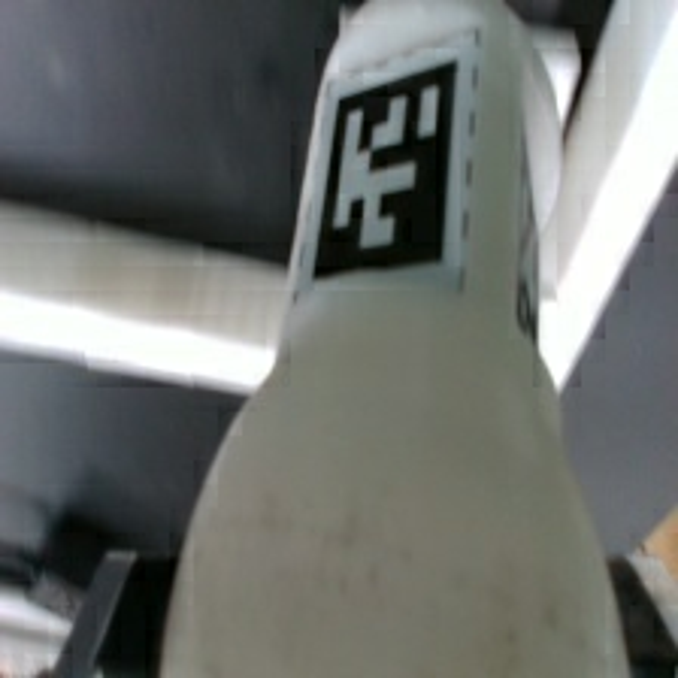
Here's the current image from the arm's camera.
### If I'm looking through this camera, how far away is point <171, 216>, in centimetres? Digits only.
22.2

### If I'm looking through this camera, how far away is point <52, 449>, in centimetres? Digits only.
31.9

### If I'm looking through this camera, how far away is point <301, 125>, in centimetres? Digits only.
19.6

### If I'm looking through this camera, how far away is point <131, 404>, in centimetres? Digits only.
29.2

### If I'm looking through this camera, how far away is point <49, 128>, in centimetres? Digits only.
20.1

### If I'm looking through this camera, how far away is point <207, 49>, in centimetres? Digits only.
18.2

